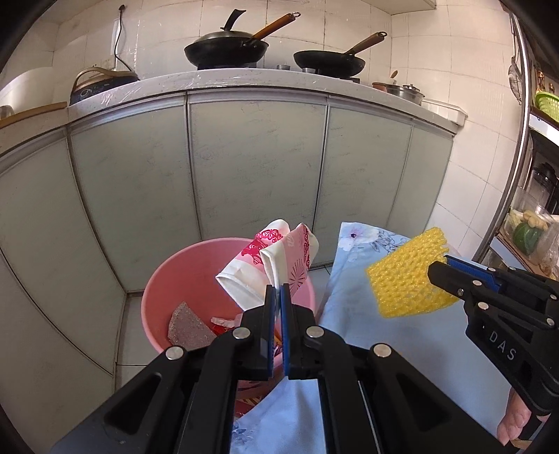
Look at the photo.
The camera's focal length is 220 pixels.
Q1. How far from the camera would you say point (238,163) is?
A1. Point (238,163) sits about 22.7in away.

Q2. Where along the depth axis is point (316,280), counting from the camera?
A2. It's 35.4in away.

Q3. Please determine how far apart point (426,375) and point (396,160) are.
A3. They're about 30.6in apart.

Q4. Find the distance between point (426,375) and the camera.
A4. Close to 6.6in.

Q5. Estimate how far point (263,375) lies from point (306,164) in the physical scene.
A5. About 25.2in.

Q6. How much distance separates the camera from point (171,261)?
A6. Point (171,261) sits about 11.6in away.

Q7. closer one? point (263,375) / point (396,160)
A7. Going with point (263,375).

